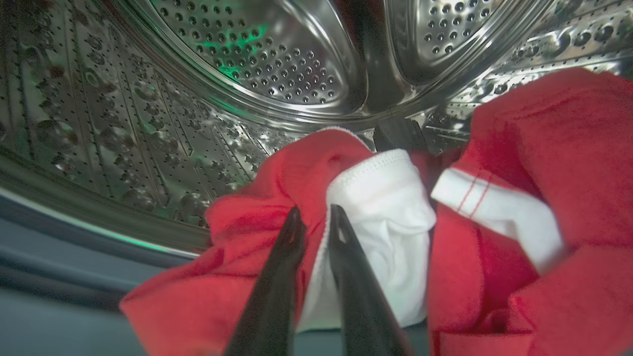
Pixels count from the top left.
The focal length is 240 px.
The estimated depth of pixel (301,34) from the camera is 29.4 cm.
By my estimate, pixel (191,24) is 28.6 cm from the camera.
From the lens, pixel (350,36) is about 29.2 cm away.
Measured from the camera, pixel (221,77) is 33.3 cm away.
Pixel (357,24) sits 28.0 cm from the camera.
The z-distance from the camera to pixel (333,14) is 27.4 cm.
Taking depth into account, pixel (350,36) and pixel (301,34) are 6.1 cm apart.
Between pixel (357,24) and pixel (333,14), the distance is 3.1 cm.
